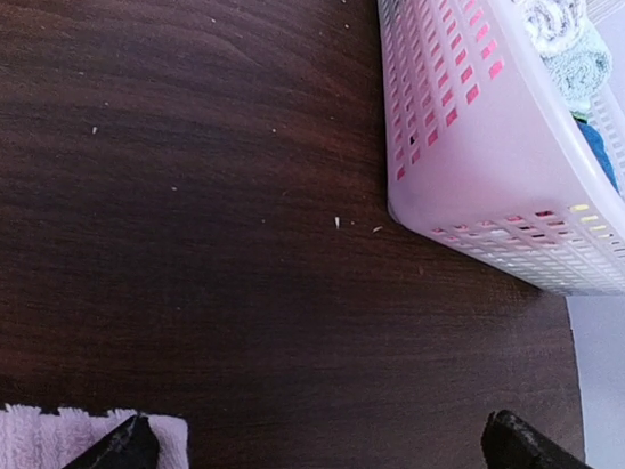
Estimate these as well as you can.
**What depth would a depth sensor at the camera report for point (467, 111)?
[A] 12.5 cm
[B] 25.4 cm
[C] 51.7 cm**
[A]

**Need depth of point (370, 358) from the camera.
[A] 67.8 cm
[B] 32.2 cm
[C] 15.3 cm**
[C]

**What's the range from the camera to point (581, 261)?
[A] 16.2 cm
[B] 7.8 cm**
[A]

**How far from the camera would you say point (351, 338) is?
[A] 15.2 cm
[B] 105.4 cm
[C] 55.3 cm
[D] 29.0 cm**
[A]

